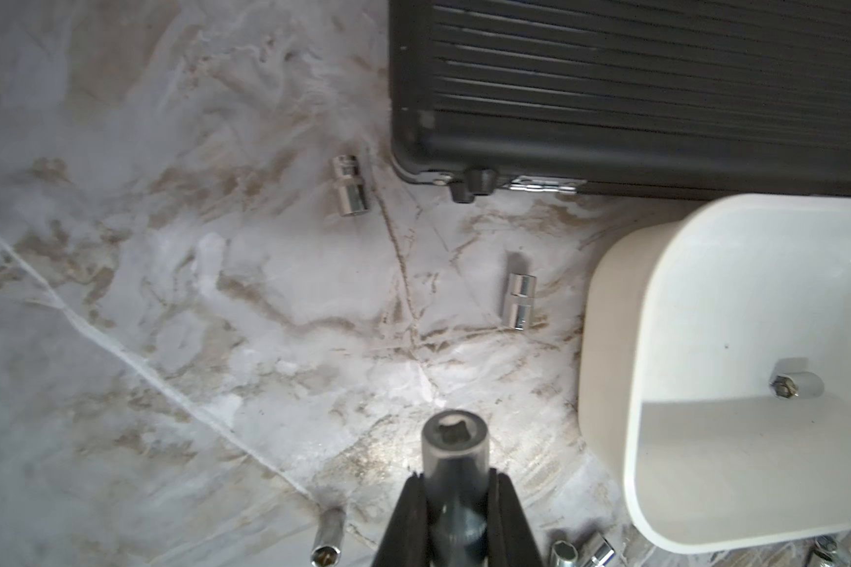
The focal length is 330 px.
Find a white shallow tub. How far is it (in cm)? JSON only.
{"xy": [769, 286], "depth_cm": 22.6}
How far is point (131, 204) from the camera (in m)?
0.156
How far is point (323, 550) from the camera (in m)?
0.175
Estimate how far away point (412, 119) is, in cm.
11.3
